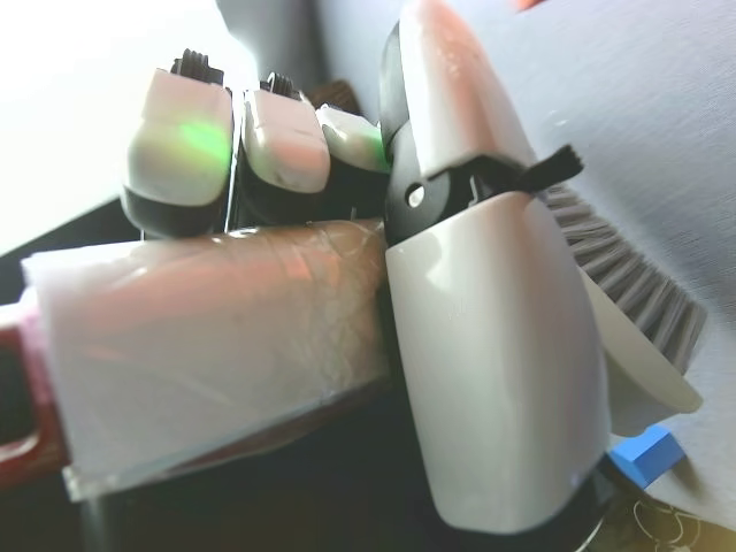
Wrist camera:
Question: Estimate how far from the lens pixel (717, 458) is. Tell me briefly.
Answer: The range from the camera to pixel (717, 458) is 0.209 metres.

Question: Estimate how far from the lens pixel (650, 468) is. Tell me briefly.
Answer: The range from the camera to pixel (650, 468) is 0.225 metres.

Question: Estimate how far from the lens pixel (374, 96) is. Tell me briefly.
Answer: The range from the camera to pixel (374, 96) is 0.353 metres.

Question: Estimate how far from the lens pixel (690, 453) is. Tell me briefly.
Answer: The range from the camera to pixel (690, 453) is 0.227 metres.

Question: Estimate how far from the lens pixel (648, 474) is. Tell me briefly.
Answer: The range from the camera to pixel (648, 474) is 0.224 metres.

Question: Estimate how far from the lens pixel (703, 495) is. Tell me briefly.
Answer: The range from the camera to pixel (703, 495) is 0.237 metres.

